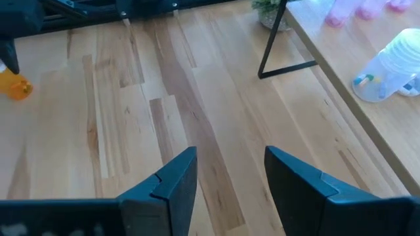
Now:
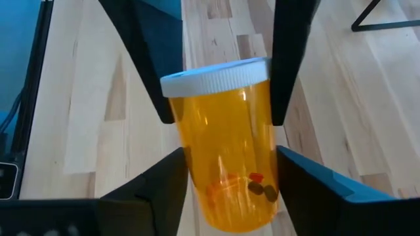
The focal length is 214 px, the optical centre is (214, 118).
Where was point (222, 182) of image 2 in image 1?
out of view
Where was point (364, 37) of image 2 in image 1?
[271, 82]
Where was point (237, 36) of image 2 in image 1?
[150, 101]
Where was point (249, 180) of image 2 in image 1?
moved
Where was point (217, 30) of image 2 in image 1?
[130, 98]
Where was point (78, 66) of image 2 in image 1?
out of view
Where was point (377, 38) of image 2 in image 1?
[282, 82]
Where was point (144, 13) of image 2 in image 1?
moved
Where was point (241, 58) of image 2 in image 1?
[155, 123]
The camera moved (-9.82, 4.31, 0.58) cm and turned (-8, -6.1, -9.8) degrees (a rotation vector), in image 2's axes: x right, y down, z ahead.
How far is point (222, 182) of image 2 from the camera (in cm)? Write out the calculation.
Same point in image 1: out of view, so can't triangulate
Depth ~ 8.8 cm
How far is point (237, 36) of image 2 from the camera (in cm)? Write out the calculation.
Same point in image 1: (150, 101)
Lens distortion: small
With the camera's turn undone = (150, 101) rotated by (8, 6.1, 9.8) degrees = (179, 63)
Disparity in x = 179 - 237 = -58 px
Pixels from centre = 179 - 214 = -35 px
Depth = (focal length * move right - pixels from centre * move ahead) / disparity = (214 * (-9.82) - (-35) * 0.58) / (-58) = (-2101.48 - (-20.3)) / (-58) = -2081.18 / (-58) = 35.9 cm
